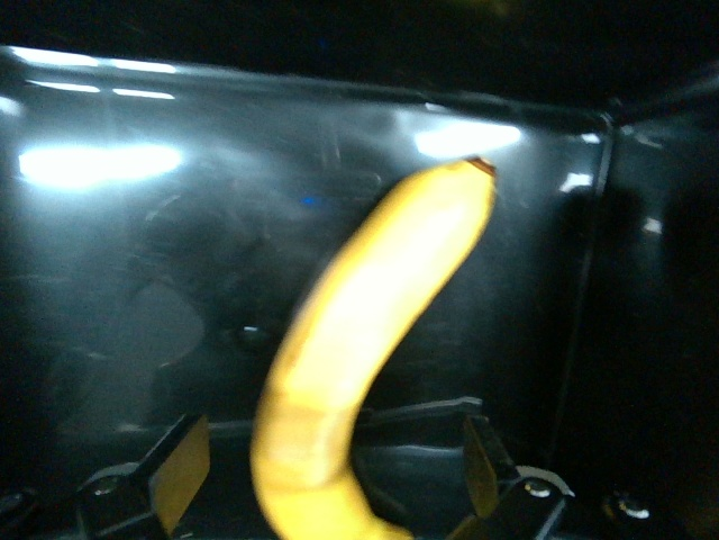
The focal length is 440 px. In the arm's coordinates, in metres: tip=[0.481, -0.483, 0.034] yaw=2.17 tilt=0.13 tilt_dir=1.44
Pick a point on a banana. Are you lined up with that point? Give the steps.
Banana: pixel (371, 326)
Where the gripper would land: (335, 437)
Gap right in the picture ≈ 0.014 m
Gap up in the picture ≈ 0.044 m
Picture right, in the arm's axes = (cos(yaw), sin(yaw)) = (cos(2.17), sin(2.17)) = (-0.564, 0.826)
Picture up, in the arm's axes = (-sin(yaw), cos(yaw)) = (-0.826, -0.564)
Move = gap right · picture right + gap up · picture up = 0.014 · (-0.564, 0.826) + 0.044 · (-0.826, -0.564) = (-0.044, -0.013) m
Target = tip + move = (0.481, -0.483) + (-0.044, -0.013) = (0.437, -0.496) m
Length of the move = √((-0.044)² + (-0.013)²) = 0.046 m
Lined up (within 0.02 m)? 0.046 ≥ 0.02, so no
